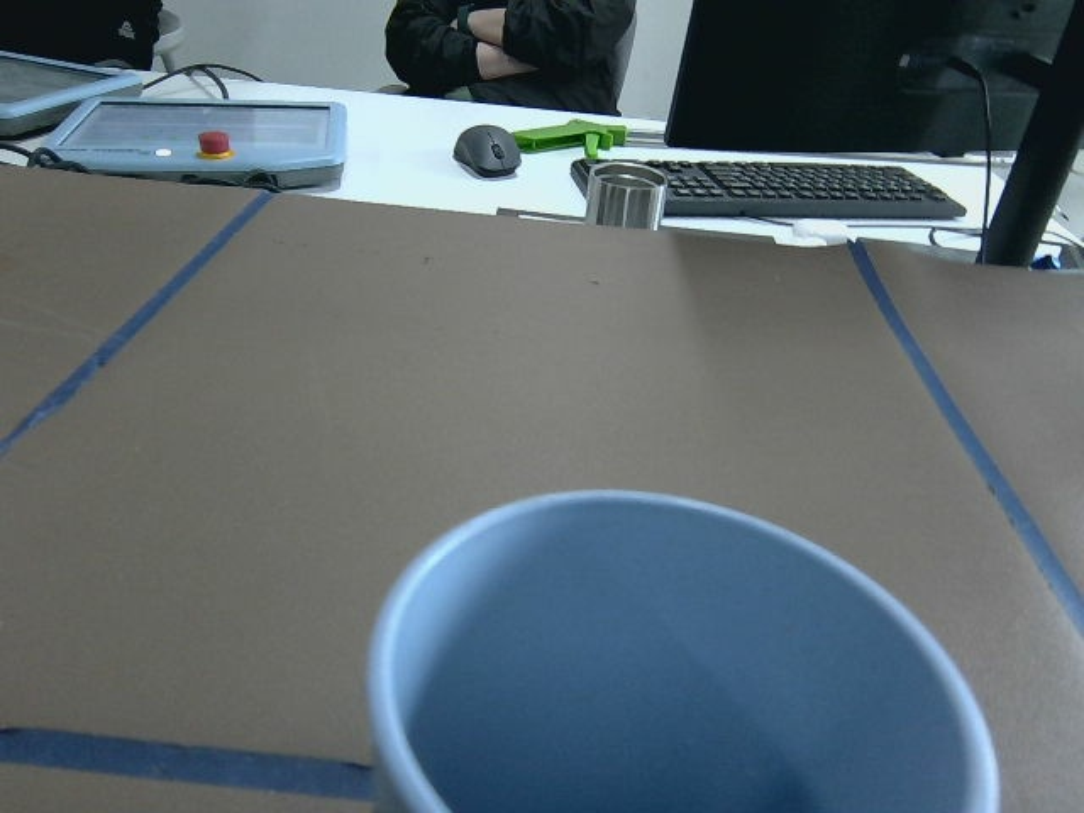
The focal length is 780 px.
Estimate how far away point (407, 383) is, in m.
0.362
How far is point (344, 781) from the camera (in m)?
0.205
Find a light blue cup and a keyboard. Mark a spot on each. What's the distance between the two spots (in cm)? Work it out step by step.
Light blue cup: pixel (588, 651), depth ~ 15.0 cm
Keyboard: pixel (702, 187), depth ~ 87.3 cm
Gap across the image ~ 33.4 cm
Depth gap = 87.3 - 15.0 = 72.3 cm
Total distance = sqrt(gap across the image**2 + depth gap**2) = sqrt(33.4**2 + 72.3**2) = 79.6 cm
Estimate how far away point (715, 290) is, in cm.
47.2
